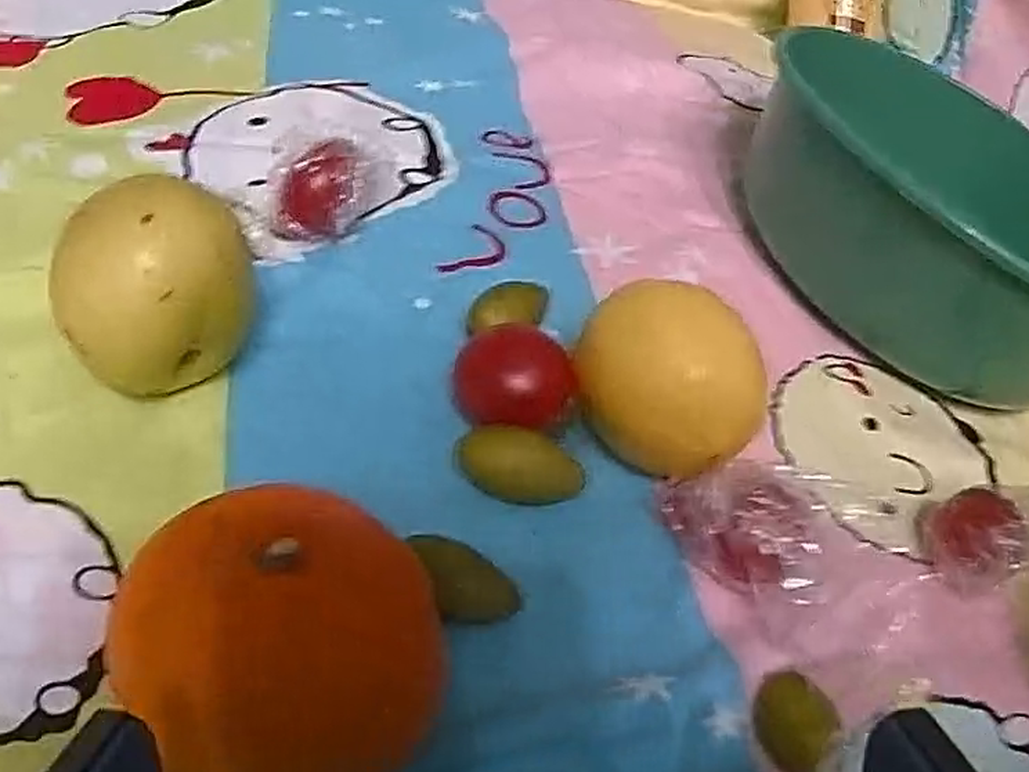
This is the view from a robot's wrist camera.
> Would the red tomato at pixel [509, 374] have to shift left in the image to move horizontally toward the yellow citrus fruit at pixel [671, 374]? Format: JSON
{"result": "no"}
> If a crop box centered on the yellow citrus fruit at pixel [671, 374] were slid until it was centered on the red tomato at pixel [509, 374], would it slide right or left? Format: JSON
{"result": "left"}
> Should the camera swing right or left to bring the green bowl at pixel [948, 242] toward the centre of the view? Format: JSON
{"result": "right"}
